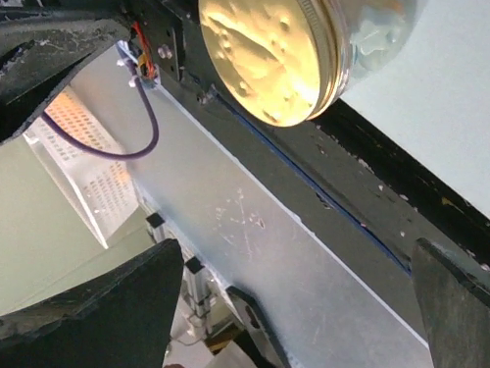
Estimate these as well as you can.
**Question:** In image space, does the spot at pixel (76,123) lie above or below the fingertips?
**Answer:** above

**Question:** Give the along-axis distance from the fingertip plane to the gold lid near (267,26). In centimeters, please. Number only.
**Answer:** 9.1

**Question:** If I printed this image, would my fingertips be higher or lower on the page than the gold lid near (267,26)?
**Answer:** lower

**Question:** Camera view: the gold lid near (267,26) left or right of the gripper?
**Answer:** left

